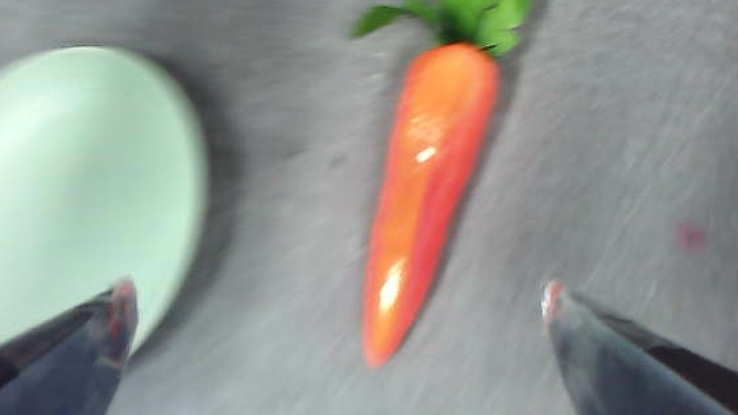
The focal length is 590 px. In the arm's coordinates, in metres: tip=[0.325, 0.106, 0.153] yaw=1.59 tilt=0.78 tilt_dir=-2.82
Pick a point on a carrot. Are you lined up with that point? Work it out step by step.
Carrot: pixel (426, 193)
Spot straight below the gripper: (431, 355)
Gap right in the image ≈ 0.005 m
Gap up in the image ≈ 0.063 m
Image right, in the arm's axes = (cos(yaw), sin(yaw)) = (cos(1.59), sin(1.59)) = (-0.019, 1.000)
Image up, in the arm's axes = (-sin(yaw), cos(yaw)) = (-1.000, -0.019)
Move = gap right × image right + gap up × image up = 0.005 × (-0.019, 1.000) + 0.063 × (-1.000, -0.019) = (-0.063, 0.004) m
Target = tip + move = (0.325, 0.106) + (-0.063, 0.004) = (0.262, 0.110) m
Length of the move = √((-0.063)² + 0.004²) = 0.063 m
Lined up (within 0.02 m)? 0.063 ≥ 0.02, so no
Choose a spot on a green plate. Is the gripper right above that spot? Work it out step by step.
Green plate: pixel (46, 200)
Spot straight below the gripper: (431, 355)
Gap right in the image ≈ -0.218 m
Gap up in the image ≈ 0.089 m
Image right, in the arm's axes = (cos(yaw), sin(yaw)) = (cos(1.59), sin(1.59)) = (-0.019, 1.000)
Image up, in the arm's axes = (-sin(yaw), cos(yaw)) = (-1.000, -0.019)
Move = gap right × image right + gap up × image up = -0.218 × (-0.019, 1.000) + 0.089 × (-1.000, -0.019) = (-0.085, -0.220) m
Target = tip + move = (0.325, 0.106) + (-0.085, -0.220) = (0.240, -0.114) m
Length of the move = √((-0.085)² + (-0.220)²) = 0.236 m
Lined up (within 0.02 m)? 0.236 ≥ 0.02, so no
